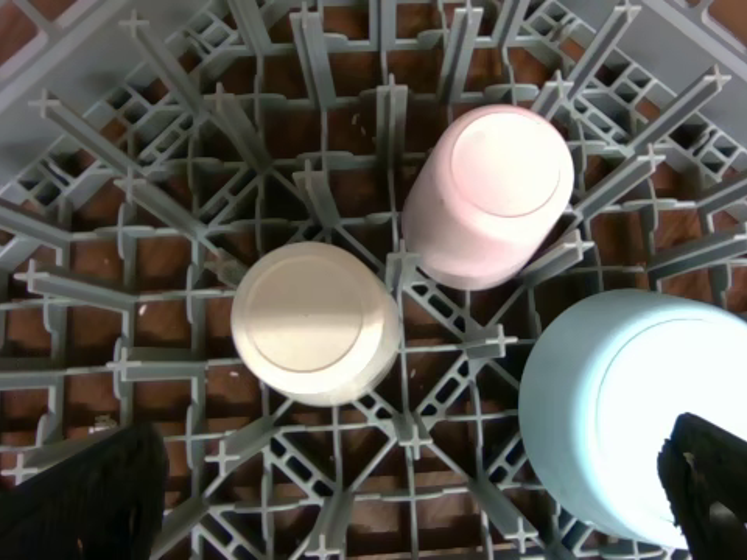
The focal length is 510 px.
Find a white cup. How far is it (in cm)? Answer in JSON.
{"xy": [315, 327], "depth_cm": 18.8}
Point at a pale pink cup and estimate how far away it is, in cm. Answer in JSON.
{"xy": [492, 189], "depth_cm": 20.2}
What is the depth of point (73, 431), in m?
0.277
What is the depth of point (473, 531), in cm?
27.7
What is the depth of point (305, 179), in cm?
21.7
